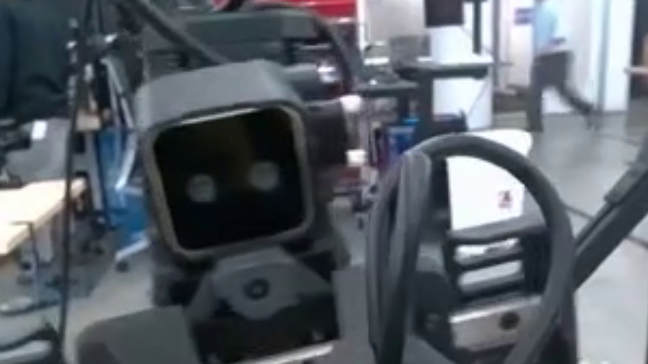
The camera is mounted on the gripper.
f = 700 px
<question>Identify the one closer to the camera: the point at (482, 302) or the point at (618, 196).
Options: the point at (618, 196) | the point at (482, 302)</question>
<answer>the point at (482, 302)</answer>
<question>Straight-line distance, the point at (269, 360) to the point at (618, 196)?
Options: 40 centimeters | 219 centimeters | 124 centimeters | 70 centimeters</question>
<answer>40 centimeters</answer>
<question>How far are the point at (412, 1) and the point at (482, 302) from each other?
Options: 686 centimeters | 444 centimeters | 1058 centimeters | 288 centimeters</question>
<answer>444 centimeters</answer>
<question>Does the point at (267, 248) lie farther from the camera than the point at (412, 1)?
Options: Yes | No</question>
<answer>No</answer>
